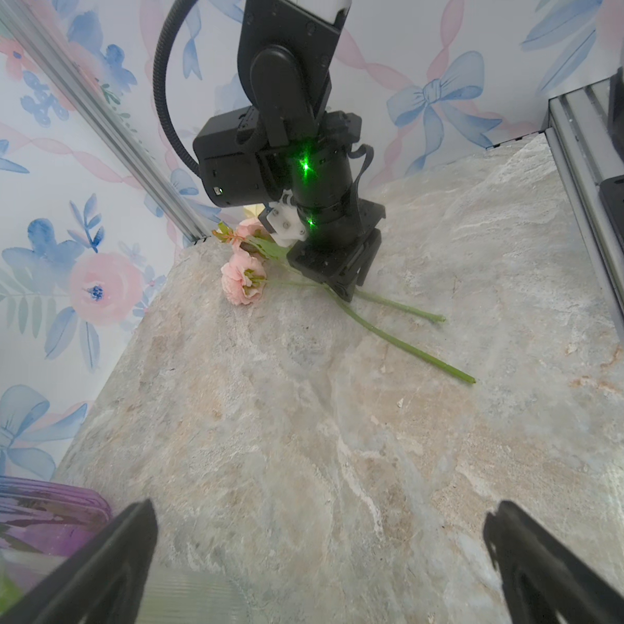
- What left-right shift would put the TCP in line with the vase at <23, 514>?
A) 295 mm left
B) 295 mm right
- A) 295 mm left
- What is the distance between the camera and the vase at <23, 514>?
A) 349 mm
B) 612 mm
C) 199 mm
D) 1075 mm
- A) 349 mm
